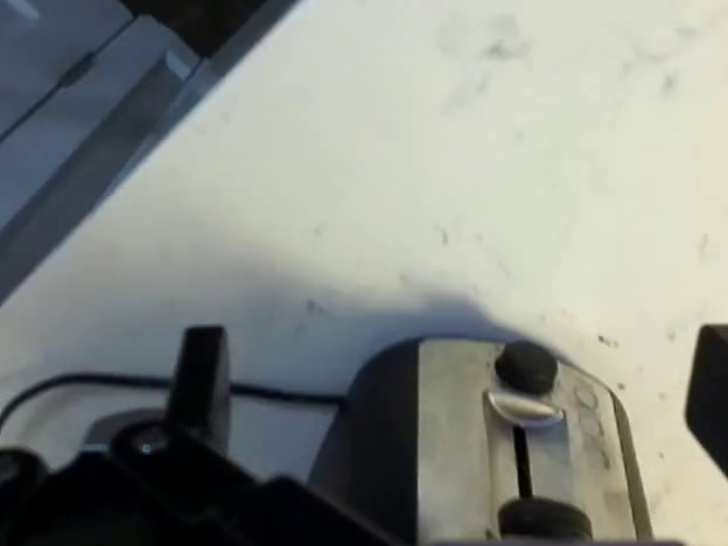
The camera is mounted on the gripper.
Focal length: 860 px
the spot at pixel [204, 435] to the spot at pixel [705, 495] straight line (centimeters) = 43.6
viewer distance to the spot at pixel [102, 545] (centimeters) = 11.2
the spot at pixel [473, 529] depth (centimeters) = 33.5
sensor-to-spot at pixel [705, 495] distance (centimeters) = 49.1
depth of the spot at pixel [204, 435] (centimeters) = 12.4
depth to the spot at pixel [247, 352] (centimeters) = 47.1
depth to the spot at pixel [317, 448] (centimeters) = 50.3
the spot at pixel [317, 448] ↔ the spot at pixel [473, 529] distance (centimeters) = 18.2
